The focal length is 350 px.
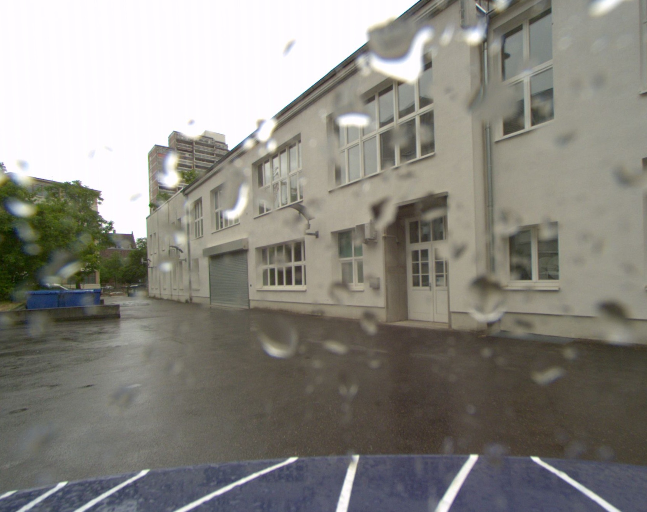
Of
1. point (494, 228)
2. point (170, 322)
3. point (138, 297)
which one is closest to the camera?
point (494, 228)

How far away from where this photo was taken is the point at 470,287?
8164 millimetres

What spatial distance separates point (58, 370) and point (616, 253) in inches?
441

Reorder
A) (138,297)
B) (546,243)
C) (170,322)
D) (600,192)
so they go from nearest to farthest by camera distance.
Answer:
(600,192), (546,243), (170,322), (138,297)

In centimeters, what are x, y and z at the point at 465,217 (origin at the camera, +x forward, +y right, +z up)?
(832, 350, 92)

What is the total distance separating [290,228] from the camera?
1532 cm

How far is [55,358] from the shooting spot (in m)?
8.84

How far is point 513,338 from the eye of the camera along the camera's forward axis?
791 cm

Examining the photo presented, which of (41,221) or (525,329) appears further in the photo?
(41,221)

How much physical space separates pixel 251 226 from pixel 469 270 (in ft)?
42.1

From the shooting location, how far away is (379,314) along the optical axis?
35.4ft

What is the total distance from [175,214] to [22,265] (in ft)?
39.8

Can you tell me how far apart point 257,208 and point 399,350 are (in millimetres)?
12972

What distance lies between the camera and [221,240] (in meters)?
22.3

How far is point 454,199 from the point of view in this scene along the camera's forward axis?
8.56 meters

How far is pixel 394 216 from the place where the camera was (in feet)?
34.0

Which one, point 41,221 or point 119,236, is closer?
point 41,221

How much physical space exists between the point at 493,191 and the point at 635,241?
308 cm

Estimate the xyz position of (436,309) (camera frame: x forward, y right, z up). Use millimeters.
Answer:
(9986, 3389, -1580)

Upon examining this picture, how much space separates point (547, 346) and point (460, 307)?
2084 mm

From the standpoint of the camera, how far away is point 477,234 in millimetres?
8182

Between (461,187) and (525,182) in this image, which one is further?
(461,187)

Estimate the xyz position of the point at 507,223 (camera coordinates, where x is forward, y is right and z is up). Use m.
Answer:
(8.01, 4.42, 0.77)
